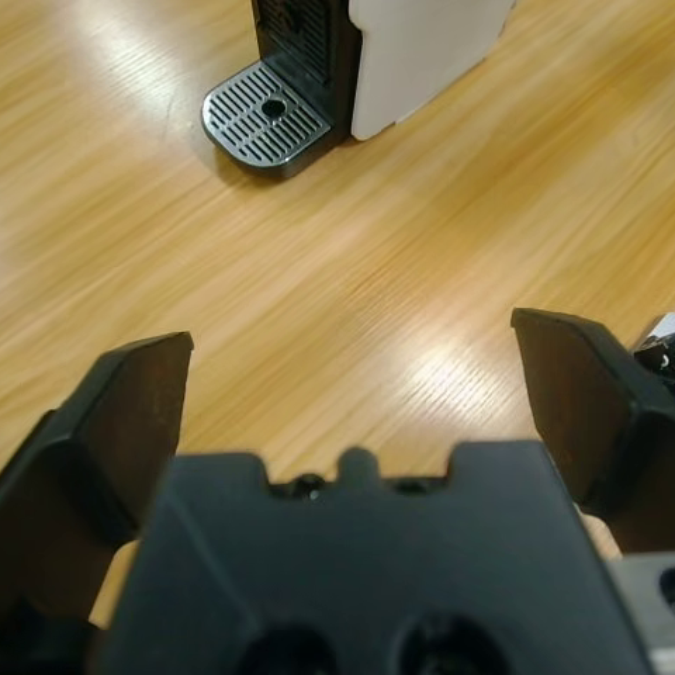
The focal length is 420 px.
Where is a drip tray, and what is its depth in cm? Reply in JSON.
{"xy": [256, 118], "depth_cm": 31.6}
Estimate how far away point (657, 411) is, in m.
0.075
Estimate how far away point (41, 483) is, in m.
0.073
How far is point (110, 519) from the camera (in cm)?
8.8
